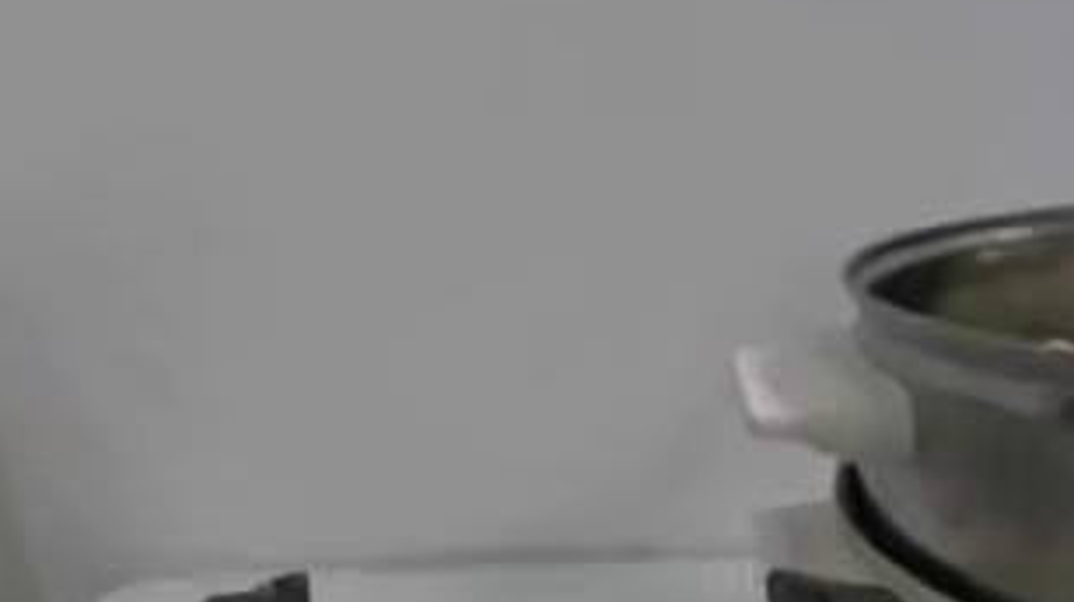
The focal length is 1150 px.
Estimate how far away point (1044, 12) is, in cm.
60.9
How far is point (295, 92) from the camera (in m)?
0.65
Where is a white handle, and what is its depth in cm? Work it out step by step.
Pixel: (827, 404)
Endpoints: (739, 395), (904, 395)
Size in pixels = 904 − 739 = 165 px
Actual size ≈ 4.5 cm
Depth = focal length × actual size ÷ size in pixels = 1150 × 4.5 ÷ 165 = 31.4 cm
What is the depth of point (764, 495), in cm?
68.1
